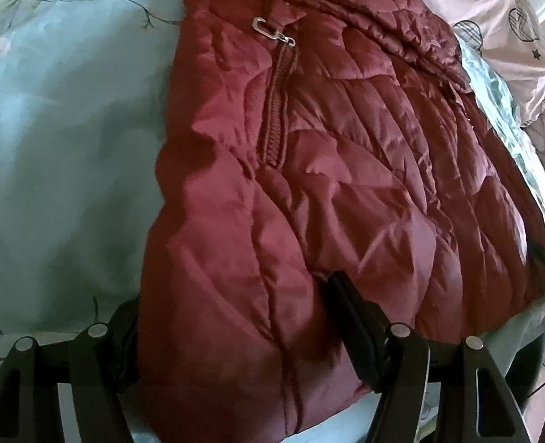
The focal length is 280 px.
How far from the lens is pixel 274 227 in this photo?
0.109 metres

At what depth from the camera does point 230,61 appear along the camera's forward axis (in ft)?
0.484

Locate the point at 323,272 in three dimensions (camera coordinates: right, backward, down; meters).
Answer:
(0.023, -0.121, 0.023)

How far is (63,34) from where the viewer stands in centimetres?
13.8

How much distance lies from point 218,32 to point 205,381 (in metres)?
0.198

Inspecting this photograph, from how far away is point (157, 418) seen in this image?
0.225 ft

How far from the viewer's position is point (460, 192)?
0.765ft

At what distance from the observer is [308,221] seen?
130mm

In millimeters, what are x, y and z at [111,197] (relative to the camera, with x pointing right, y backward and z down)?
(-86, -131, -12)

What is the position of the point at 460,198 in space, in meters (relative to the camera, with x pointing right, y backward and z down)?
(0.189, -0.230, -0.019)

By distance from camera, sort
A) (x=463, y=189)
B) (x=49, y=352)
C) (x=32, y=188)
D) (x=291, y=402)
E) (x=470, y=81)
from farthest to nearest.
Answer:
(x=470, y=81), (x=463, y=189), (x=32, y=188), (x=291, y=402), (x=49, y=352)

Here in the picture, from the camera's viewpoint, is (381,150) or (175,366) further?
(381,150)

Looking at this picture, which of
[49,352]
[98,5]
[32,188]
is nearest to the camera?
[49,352]

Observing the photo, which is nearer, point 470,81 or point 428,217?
point 428,217

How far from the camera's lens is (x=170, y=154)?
104 millimetres

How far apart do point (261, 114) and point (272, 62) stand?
0.214 ft

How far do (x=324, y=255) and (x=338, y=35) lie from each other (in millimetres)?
225

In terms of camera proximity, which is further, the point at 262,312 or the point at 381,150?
the point at 381,150

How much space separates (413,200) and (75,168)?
0.235m

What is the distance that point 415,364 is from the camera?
6.1 cm

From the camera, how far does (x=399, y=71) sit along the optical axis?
27.1 centimetres

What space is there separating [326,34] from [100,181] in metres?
0.229

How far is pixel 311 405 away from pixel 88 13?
0.317m
